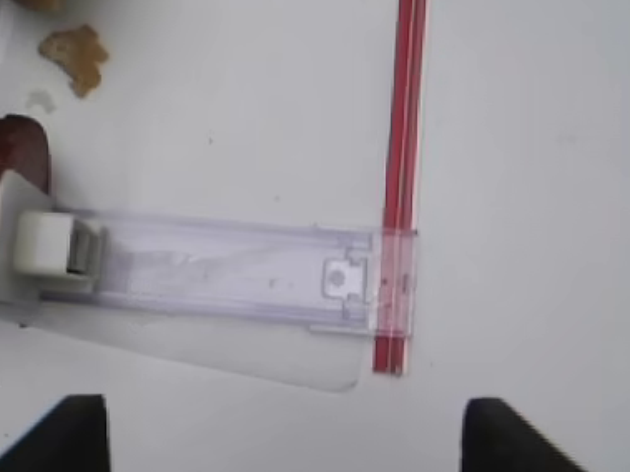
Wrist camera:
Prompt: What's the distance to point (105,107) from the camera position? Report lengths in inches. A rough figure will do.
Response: 12 inches

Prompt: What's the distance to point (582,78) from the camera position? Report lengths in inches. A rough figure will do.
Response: 12 inches

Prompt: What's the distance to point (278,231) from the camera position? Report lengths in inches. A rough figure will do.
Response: 11 inches

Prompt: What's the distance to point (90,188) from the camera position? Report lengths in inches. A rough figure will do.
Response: 12 inches

